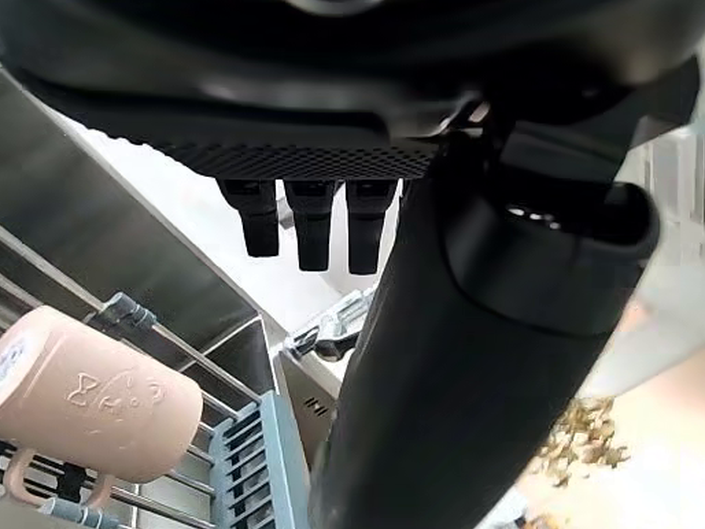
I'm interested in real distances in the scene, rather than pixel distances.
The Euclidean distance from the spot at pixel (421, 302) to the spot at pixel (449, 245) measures 0.011 meters.
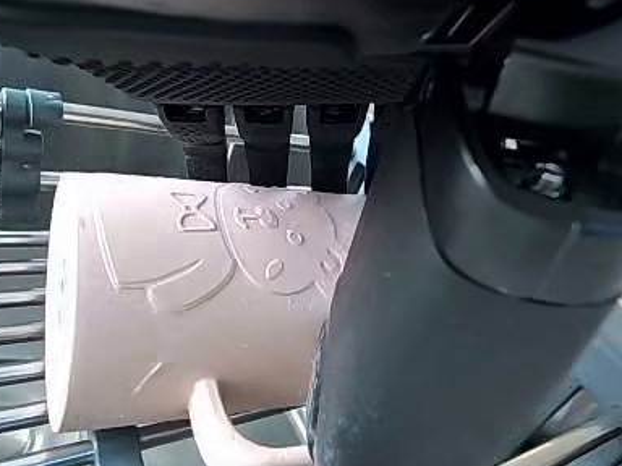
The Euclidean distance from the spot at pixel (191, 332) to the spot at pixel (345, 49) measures 0.057 meters.
